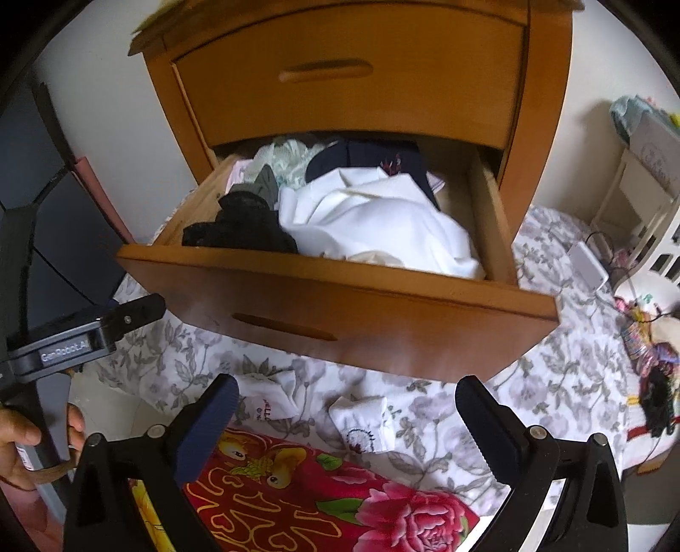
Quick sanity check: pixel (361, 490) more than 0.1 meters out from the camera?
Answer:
Yep
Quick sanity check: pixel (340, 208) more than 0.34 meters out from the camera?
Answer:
Nope
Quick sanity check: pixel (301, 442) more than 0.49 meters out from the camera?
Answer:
Nope
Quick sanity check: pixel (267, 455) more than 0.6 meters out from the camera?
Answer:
Nope
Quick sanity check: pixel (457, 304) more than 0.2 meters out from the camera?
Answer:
Nope
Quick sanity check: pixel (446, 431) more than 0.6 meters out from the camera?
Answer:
Nope
